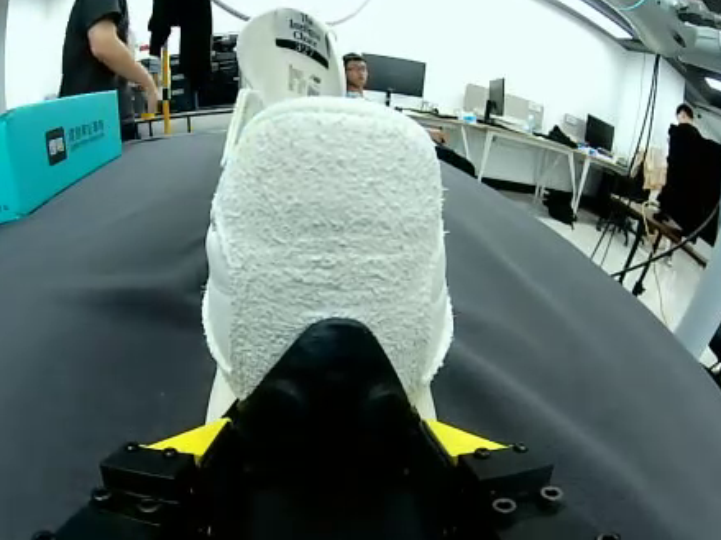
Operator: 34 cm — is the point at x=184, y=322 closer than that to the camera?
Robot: yes
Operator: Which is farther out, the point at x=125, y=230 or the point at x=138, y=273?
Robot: point at x=125, y=230
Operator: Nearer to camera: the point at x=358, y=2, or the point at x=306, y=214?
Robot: point at x=306, y=214
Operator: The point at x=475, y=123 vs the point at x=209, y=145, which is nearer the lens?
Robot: point at x=209, y=145
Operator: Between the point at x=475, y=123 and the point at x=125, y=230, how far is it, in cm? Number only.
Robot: 303.6
